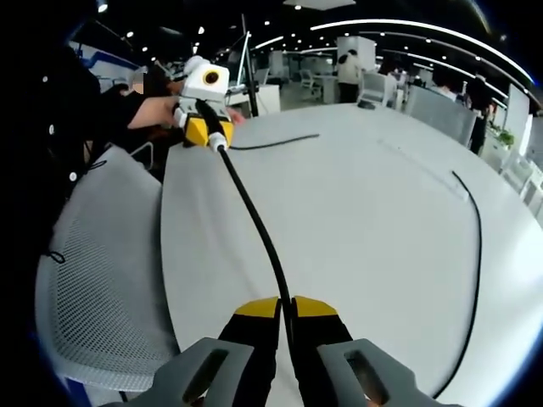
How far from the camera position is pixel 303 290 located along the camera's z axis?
0.612ft

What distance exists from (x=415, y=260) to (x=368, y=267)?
0.249 feet

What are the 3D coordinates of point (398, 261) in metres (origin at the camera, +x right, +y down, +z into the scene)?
(0.157, 0.066, 0.192)

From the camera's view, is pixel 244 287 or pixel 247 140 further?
pixel 247 140

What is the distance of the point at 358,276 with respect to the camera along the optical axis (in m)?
0.189

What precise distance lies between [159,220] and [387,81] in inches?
116.98

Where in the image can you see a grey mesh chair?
(94, 281)

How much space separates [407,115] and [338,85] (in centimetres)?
285.1

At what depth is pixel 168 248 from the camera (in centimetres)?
24.1

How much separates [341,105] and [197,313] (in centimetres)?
101.2

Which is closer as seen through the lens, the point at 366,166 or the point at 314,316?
the point at 314,316

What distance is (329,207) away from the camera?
274 mm

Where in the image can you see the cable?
(255,222)

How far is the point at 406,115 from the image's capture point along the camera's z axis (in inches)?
28.88

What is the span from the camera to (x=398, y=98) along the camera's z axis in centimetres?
236.2

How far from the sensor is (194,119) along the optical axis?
0.642 ft

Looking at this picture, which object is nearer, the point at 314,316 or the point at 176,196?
the point at 314,316

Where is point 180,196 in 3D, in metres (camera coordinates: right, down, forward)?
(-0.205, -0.031, 0.335)

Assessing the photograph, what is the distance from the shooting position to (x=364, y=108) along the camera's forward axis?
0.750 meters

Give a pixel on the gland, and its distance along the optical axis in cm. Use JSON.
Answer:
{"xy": [218, 144], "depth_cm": 18.2}
